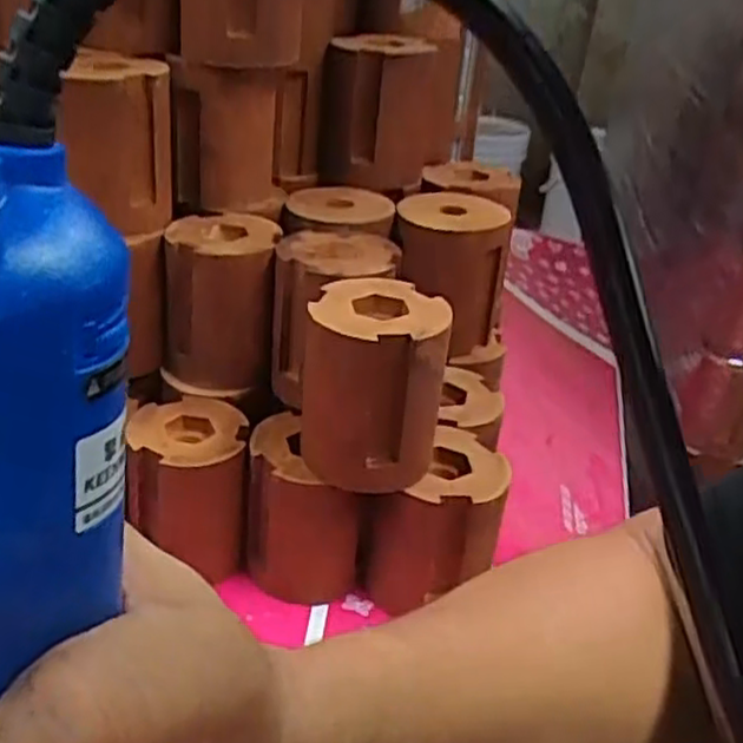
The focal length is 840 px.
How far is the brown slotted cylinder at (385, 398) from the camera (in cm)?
48.8
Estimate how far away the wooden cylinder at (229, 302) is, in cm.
58.0
